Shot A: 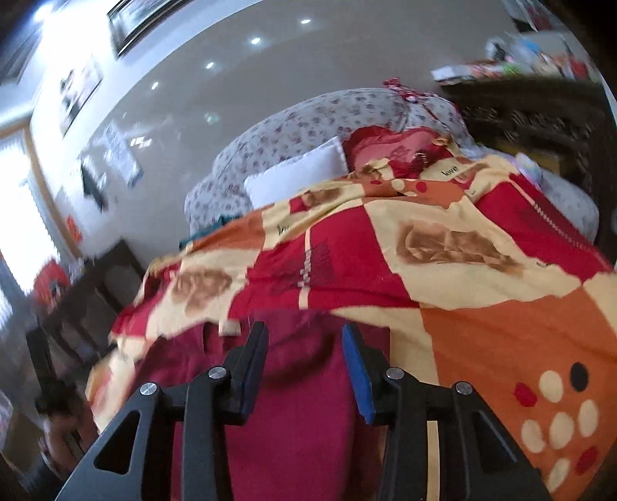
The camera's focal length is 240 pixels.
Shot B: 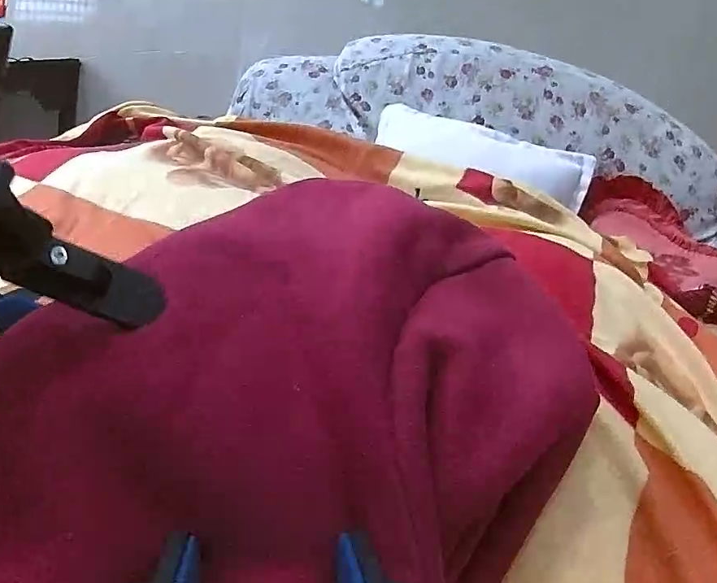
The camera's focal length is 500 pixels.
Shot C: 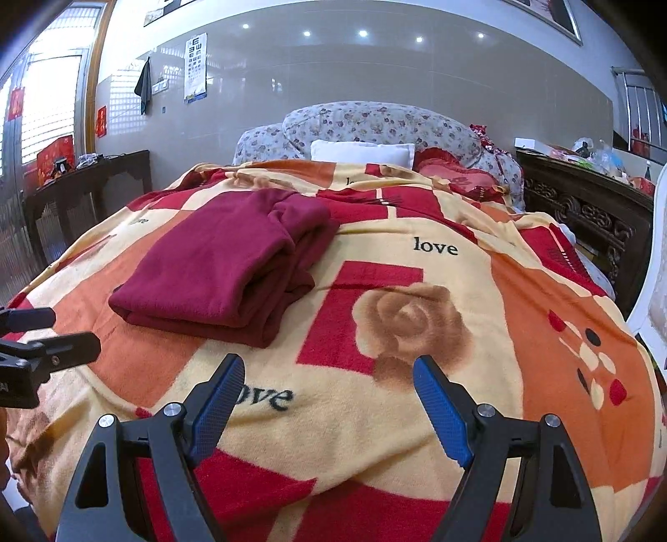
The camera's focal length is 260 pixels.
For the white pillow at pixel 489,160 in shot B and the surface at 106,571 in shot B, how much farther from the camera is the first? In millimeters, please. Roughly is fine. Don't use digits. Seven hundred fifty-six millimetres.
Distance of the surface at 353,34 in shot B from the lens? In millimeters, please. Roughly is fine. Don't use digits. One thousand two hundred seventy-nine millimetres.
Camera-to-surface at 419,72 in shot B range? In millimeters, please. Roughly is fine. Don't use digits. Nine hundred seventy-three millimetres.
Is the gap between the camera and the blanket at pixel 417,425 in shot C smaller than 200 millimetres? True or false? True.
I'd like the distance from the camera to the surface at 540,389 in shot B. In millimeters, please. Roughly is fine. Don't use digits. One hundred fifty-eight millimetres.
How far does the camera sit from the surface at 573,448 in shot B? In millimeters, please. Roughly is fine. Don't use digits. One hundred seventy-two millimetres.
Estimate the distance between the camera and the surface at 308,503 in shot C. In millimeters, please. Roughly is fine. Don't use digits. Ninety-five millimetres.
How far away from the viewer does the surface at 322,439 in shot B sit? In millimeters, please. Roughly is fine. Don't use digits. One hundred twenty-four millimetres.
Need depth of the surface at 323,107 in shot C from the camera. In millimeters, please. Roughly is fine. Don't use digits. Nine hundred twenty-seven millimetres.
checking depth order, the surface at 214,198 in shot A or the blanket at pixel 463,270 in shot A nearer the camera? The blanket at pixel 463,270 in shot A.
